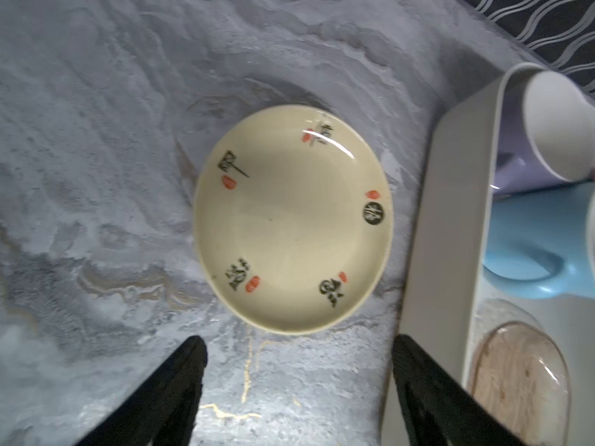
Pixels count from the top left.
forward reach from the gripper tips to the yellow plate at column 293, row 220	104 millimeters
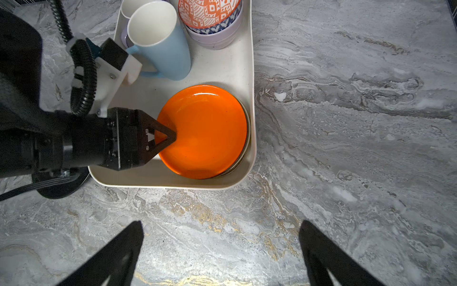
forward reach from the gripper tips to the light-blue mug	222 millimeters
